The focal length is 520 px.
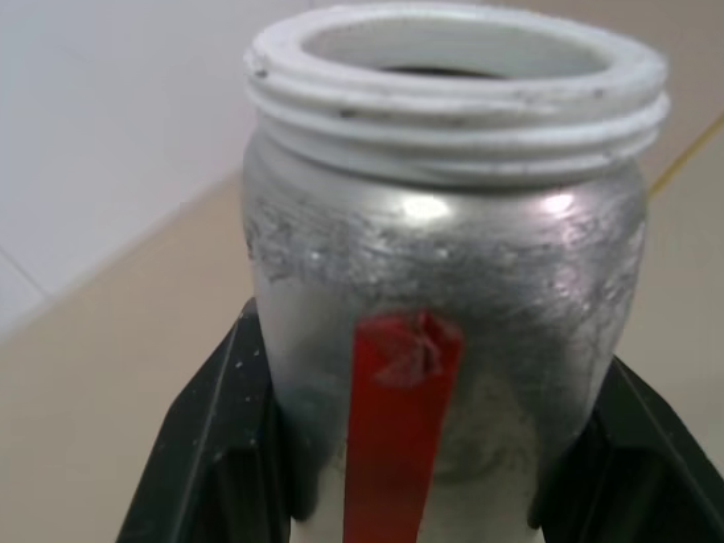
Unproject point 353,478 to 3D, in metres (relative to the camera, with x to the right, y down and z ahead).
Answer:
(-0.001, 0.024, 0.060)

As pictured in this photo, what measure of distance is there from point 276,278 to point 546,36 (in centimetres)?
4.2

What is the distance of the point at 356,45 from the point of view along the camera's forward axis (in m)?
0.06

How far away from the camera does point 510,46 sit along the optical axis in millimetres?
63

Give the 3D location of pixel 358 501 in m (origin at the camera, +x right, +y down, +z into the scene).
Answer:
(0.000, 0.028, 0.062)

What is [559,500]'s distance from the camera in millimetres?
68

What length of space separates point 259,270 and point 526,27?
0.140 ft

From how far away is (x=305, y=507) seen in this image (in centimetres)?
6.9

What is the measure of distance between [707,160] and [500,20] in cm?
25.9

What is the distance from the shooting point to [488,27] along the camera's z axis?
2.47 inches

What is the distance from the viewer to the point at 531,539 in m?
0.07

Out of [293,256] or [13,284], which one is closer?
[293,256]

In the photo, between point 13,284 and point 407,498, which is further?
point 13,284

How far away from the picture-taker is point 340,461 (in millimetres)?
61

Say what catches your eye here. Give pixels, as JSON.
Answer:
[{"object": "jar", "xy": [444, 304]}]

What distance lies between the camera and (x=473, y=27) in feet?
0.21

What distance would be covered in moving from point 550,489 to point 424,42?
59mm

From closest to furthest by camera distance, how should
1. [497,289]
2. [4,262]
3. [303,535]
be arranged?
[497,289], [303,535], [4,262]
